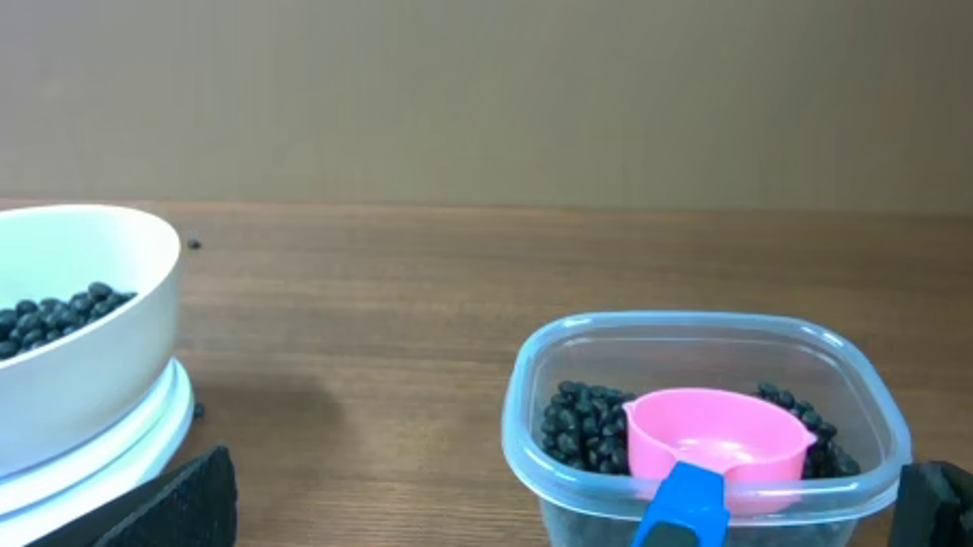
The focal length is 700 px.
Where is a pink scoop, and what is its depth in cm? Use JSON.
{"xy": [715, 429], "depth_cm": 29.7}
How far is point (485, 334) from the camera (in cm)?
45.8
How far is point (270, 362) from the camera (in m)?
0.425
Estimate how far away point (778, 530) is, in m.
0.254
